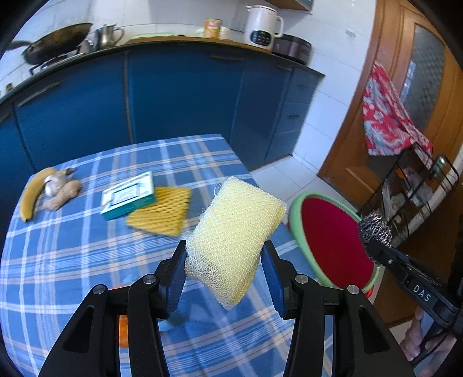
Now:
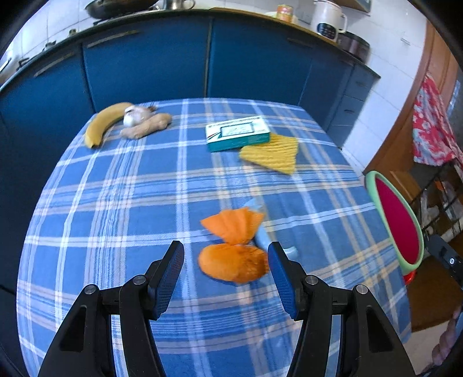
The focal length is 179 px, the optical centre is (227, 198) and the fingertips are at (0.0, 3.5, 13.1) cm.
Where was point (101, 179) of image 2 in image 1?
[35, 254]
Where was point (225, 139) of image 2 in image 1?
[115, 208]
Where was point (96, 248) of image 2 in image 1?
[40, 314]
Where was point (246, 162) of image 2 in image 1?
[135, 229]
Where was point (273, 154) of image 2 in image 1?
[159, 215]
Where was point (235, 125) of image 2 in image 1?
[125, 188]
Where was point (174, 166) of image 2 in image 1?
[79, 239]
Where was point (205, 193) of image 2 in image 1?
[101, 266]
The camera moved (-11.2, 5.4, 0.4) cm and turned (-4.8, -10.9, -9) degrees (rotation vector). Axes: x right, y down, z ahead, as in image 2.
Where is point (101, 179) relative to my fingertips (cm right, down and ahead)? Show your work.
In image 1: (35, 254)
Lens distortion: too large to triangulate
Depth by eye ~ 20.3 cm
Right of the camera ~ -17.5 cm
Down from the camera ~ -2.5 cm
Offset = (right, down, depth) - fingertips = (-17.5, -2.5, 20.3) - (0.0, 3.5, 13.1) = (-17.5, -6.0, 7.2) cm
Would the fingertips close on that exact spot? no
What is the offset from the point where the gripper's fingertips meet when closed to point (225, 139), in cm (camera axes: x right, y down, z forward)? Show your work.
In image 1: (115, 208)
Lens distortion: too large to triangulate
Depth by eye ~ 23.6 cm
Right of the camera ~ -0.2 cm
Down from the camera ~ -8.0 cm
Offset = (right, down, depth) - fingertips = (-0.2, -8.0, 23.6) - (0.0, 3.5, 13.1) = (-0.2, -11.5, 10.5) cm
Would the fingertips close on that exact spot? no
